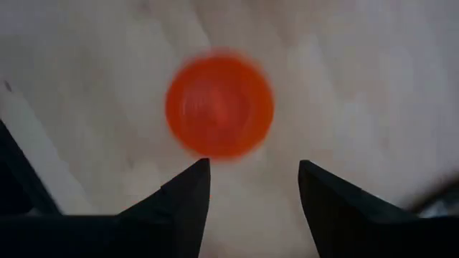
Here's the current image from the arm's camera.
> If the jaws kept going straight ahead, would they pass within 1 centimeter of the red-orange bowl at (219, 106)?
no
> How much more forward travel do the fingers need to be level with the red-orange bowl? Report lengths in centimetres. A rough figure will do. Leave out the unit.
19
